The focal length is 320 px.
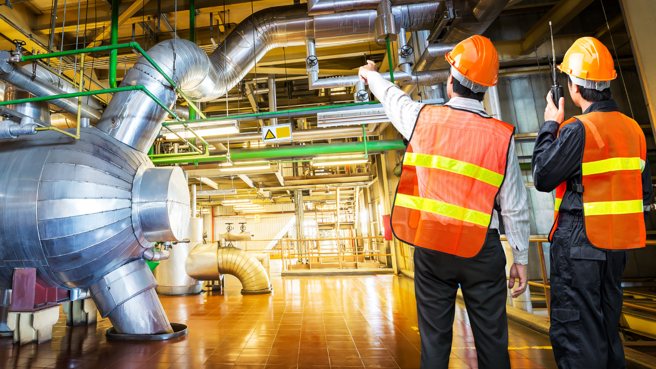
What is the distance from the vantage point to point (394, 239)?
1158cm

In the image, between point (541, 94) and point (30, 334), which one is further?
point (541, 94)

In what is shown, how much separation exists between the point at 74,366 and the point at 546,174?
4.86m

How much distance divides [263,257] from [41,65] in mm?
9046

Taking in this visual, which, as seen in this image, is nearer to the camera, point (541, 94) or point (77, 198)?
point (77, 198)

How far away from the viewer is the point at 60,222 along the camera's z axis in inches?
138

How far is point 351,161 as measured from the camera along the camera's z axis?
9.36 m

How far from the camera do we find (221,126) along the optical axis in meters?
5.85

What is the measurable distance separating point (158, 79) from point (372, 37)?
10.0ft

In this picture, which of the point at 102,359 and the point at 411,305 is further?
the point at 411,305

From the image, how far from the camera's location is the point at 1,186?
3.63m

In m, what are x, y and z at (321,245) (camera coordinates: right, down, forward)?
(-0.53, 5.48, 28.84)

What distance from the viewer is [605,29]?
673cm

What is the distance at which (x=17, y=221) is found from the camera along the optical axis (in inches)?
138

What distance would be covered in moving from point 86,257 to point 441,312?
392cm

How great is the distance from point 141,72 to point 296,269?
10749mm

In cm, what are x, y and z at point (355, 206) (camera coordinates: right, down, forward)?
(187, 145, 2152)

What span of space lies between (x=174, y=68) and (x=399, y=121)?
373cm

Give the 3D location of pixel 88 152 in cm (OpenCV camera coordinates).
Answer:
(-272, -36, 381)

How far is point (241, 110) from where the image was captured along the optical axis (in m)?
11.8

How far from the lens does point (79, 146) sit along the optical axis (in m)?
3.82

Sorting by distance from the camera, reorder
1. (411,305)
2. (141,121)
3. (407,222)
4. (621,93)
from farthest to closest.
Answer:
1. (621,93)
2. (411,305)
3. (141,121)
4. (407,222)

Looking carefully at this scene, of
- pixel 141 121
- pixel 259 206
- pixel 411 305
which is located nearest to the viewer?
pixel 141 121
